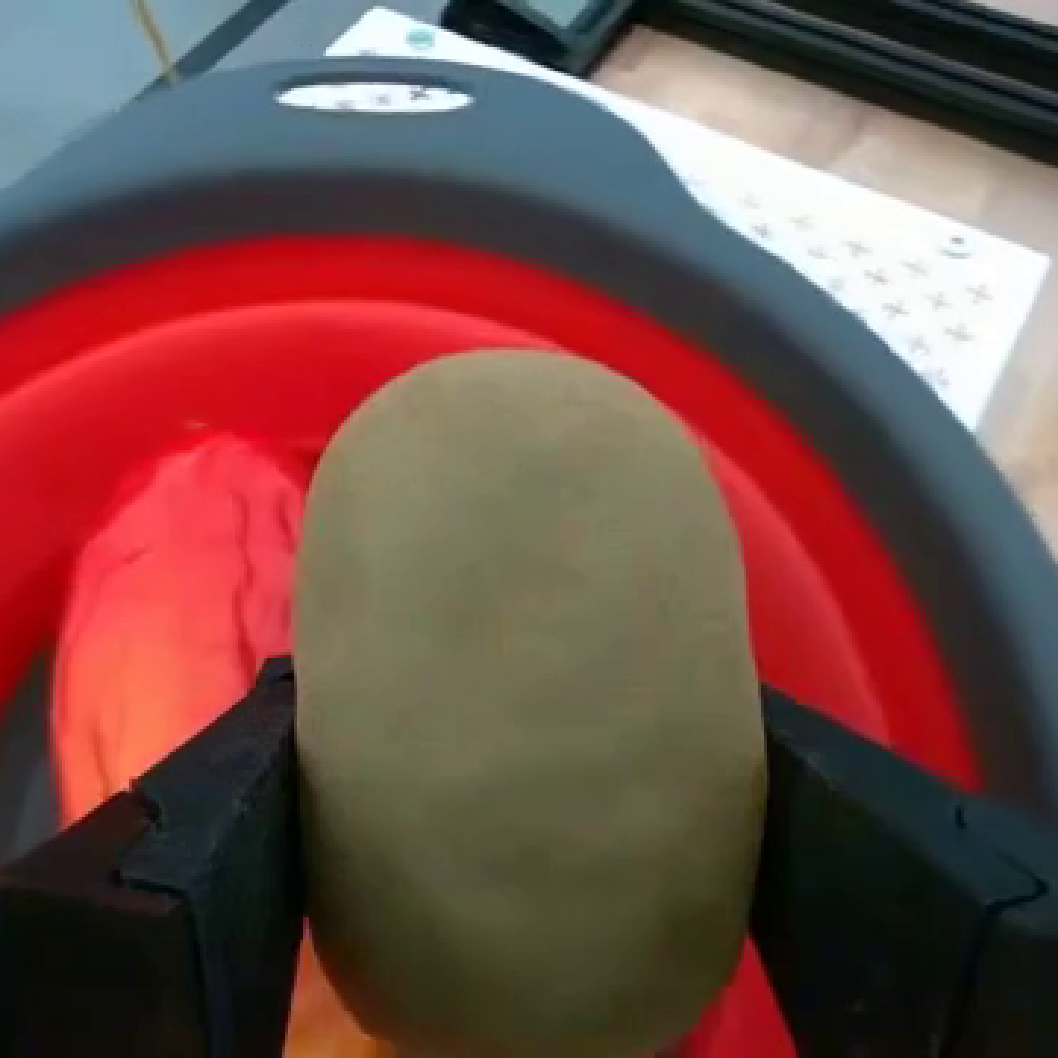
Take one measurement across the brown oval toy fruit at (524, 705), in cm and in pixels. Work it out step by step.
Physical size ≈ 4.1 cm
Edges: (298, 705), (756, 705)
Apparent size = 756 − 298 = 458 px
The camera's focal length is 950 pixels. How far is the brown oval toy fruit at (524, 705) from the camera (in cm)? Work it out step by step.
Distance from the camera = focal length × physical size ÷ apparent size = 950 × 4.1 ÷ 458 = 8.5 cm
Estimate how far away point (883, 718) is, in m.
0.134
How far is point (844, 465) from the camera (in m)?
0.137
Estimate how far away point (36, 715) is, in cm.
18.2
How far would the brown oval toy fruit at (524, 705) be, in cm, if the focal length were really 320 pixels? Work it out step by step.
Distance from the camera = focal length × physical size ÷ apparent size = 320 × 4.1 ÷ 458 = 2.9 cm
